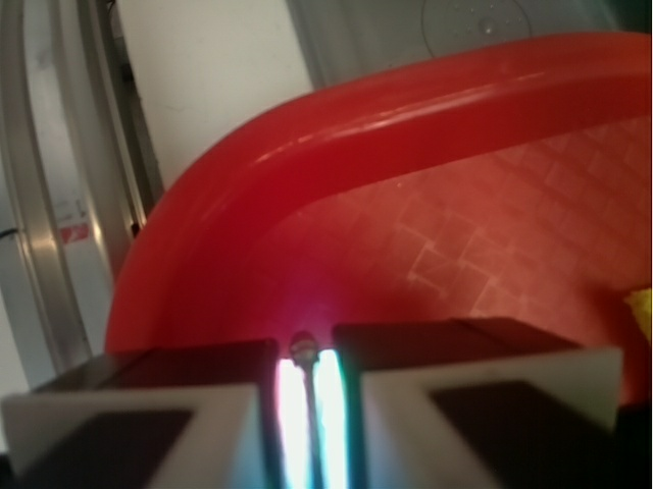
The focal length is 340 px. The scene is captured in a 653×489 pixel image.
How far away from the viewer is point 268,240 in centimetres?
7.8

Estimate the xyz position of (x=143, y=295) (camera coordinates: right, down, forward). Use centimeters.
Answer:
(-3.2, 0.9, 6.3)

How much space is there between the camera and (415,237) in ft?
0.256

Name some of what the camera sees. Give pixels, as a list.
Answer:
- small grey-silver metal keys (303, 350)

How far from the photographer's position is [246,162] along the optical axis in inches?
2.57

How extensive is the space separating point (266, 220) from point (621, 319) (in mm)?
90

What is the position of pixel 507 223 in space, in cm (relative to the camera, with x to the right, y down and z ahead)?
(4.7, -0.6, 7.8)

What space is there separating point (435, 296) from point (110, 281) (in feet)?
0.234

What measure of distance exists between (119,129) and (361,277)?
0.222ft

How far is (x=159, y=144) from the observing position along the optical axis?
0.082 m

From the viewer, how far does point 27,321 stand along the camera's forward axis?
0.223 ft

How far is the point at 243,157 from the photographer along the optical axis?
2.57 inches

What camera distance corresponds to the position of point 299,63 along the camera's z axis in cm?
8.3

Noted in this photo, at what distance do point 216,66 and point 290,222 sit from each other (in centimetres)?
4.4

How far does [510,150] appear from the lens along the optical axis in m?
0.079
